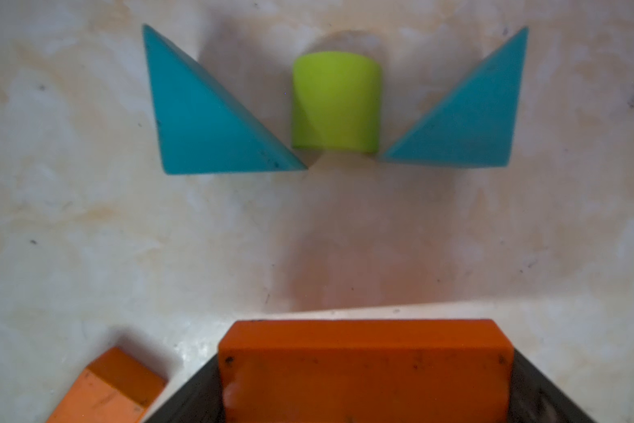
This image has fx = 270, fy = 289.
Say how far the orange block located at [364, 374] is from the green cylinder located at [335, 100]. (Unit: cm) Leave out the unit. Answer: 8.4
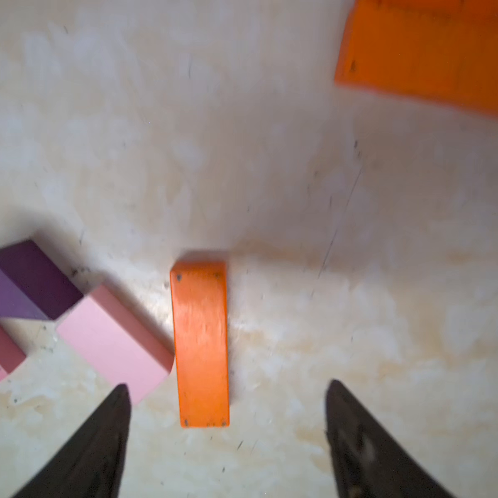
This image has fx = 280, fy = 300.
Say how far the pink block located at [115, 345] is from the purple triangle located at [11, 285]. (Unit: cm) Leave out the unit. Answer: 5.7
